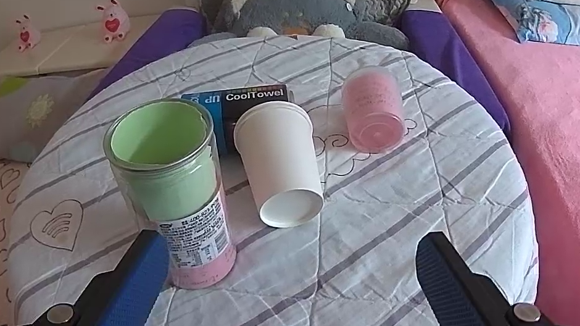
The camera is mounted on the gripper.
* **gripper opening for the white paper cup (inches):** 2.4
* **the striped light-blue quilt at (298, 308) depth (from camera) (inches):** 10.0
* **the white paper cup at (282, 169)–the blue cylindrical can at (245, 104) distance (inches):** 3.6
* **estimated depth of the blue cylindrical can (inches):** 14.3
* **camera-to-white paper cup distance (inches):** 11.8
